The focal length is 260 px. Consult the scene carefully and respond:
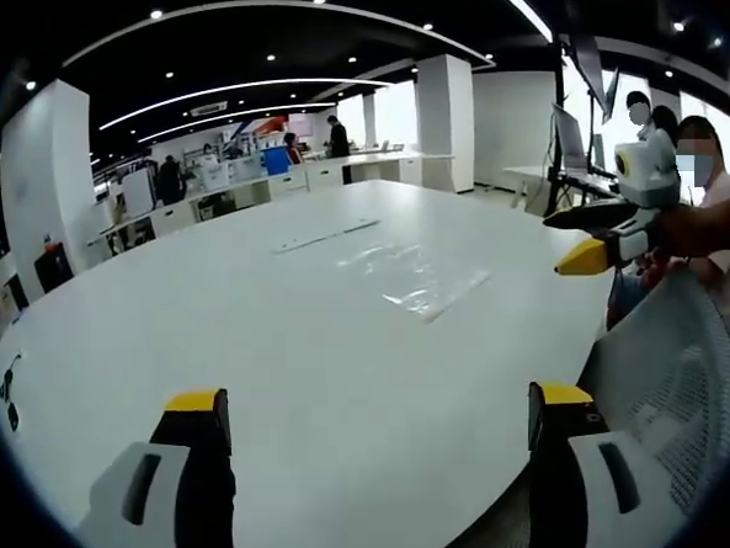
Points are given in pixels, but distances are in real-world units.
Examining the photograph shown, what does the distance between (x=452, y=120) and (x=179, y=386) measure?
4846mm

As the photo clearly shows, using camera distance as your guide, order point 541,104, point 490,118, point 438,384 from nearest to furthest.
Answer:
1. point 438,384
2. point 541,104
3. point 490,118

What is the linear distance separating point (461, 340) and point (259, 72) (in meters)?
5.906

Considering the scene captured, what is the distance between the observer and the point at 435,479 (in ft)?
0.501

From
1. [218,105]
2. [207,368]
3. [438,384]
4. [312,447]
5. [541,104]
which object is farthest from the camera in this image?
[218,105]

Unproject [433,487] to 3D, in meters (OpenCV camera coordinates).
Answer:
(0.052, 0.167, 0.147)

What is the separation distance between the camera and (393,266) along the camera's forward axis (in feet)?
1.552

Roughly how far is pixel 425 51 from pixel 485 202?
16.208 ft

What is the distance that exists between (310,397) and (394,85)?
677.3 centimetres

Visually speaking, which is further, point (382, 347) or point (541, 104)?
point (541, 104)

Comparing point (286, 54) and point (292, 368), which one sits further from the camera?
point (286, 54)

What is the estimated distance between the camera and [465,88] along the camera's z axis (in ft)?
11.995

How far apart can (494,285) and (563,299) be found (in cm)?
12.6

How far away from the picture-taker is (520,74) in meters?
3.155

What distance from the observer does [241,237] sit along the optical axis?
0.701 metres

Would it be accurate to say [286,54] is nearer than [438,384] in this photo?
No

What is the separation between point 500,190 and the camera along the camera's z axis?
14.575 ft

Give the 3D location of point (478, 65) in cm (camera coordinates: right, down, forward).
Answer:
(226.0, -422.6, 362.8)

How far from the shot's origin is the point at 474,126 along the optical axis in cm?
436.6

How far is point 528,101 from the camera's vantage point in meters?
3.292

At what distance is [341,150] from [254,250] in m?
4.312

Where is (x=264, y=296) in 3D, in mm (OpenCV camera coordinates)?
(-169, 37, 413)

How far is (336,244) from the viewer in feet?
1.922
